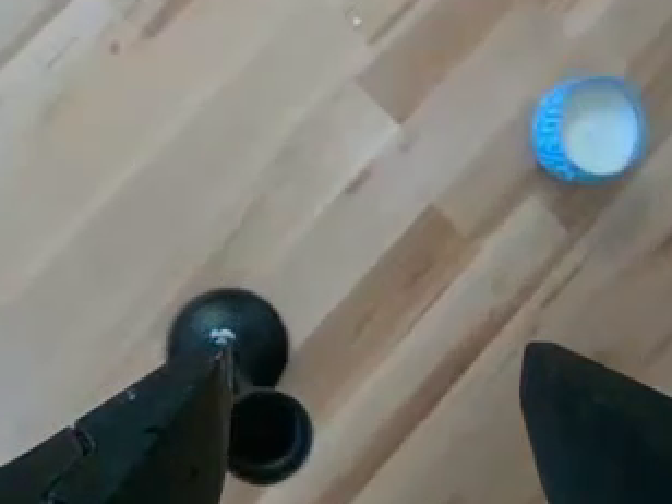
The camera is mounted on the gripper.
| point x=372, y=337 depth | 42.4 centimeters |
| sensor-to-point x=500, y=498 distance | 44.6 centimeters |
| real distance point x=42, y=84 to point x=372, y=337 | 23.4 centimeters |
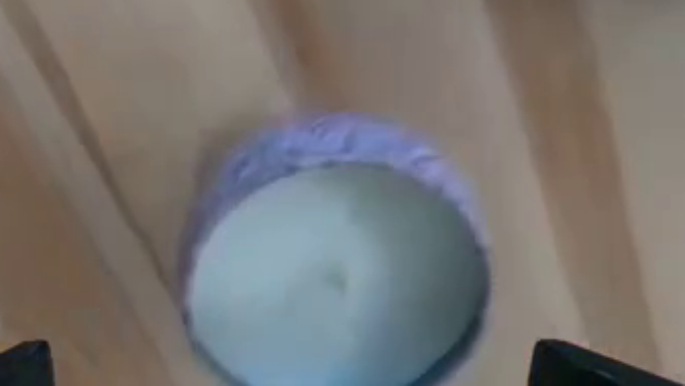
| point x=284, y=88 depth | 14.6 centimeters |
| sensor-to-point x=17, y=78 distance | 13.7 centimeters |
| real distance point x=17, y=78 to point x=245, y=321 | 7.3 centimeters |
